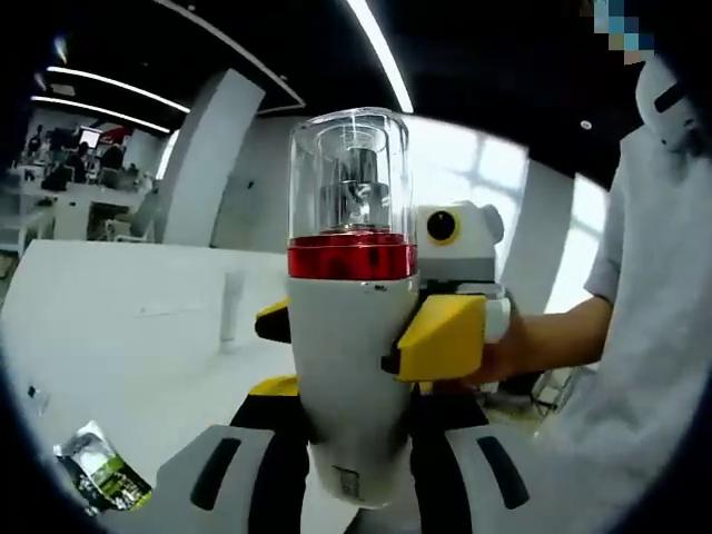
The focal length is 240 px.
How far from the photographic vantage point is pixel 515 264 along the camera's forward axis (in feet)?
6.686

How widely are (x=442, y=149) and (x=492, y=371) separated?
2.676 metres

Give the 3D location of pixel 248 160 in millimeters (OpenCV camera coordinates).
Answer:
(-1730, -1646, 3093)

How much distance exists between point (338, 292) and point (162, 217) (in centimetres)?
304.4

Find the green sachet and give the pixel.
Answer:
(102, 477)

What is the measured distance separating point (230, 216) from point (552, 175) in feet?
14.234

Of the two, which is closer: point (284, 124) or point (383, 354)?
point (383, 354)

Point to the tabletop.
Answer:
[122, 356]

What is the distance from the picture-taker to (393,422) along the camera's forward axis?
73 millimetres

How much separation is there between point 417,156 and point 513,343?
8.623 feet

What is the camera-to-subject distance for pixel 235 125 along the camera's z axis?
2.269m

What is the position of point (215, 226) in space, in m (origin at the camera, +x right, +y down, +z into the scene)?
(-2.327, -0.653, 3.232)

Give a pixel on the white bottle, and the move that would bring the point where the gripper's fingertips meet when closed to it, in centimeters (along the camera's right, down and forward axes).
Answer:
(350, 377), offset (0.0, -1.6, -5.7)

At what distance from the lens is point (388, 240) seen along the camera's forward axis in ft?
0.233

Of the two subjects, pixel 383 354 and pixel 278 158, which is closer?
pixel 383 354

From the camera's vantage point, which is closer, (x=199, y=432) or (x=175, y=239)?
(x=199, y=432)

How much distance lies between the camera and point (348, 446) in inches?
2.81

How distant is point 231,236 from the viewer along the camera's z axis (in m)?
3.112

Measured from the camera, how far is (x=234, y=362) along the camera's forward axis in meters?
0.401

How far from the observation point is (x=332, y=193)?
69 mm
